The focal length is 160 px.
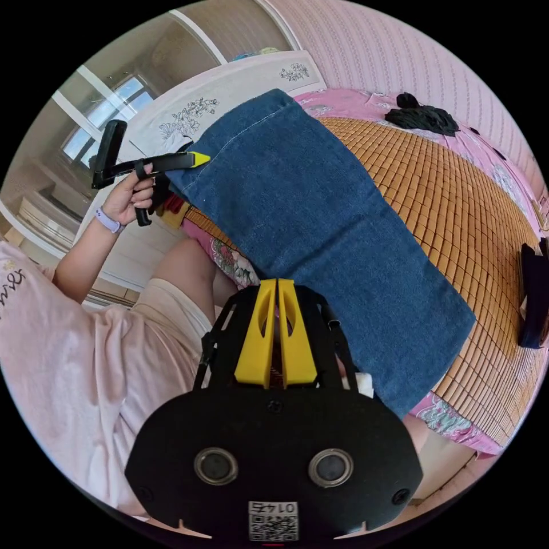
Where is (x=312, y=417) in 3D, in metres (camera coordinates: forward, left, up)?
(0.040, -0.012, -0.045)

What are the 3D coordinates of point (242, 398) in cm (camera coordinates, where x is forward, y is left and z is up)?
(4.6, 1.2, -4.1)

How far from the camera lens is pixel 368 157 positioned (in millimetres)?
419

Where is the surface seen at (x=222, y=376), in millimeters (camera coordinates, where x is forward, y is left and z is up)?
(58, 23, -40)

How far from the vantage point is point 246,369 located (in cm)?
6.1

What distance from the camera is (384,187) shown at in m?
0.36

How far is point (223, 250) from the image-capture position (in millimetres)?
510

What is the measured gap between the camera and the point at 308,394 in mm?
47

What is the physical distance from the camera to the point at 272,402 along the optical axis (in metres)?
0.05

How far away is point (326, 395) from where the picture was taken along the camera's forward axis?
0.05 m

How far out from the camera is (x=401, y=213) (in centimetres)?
32.5

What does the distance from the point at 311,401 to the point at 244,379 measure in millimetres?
28

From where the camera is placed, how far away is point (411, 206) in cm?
32.2
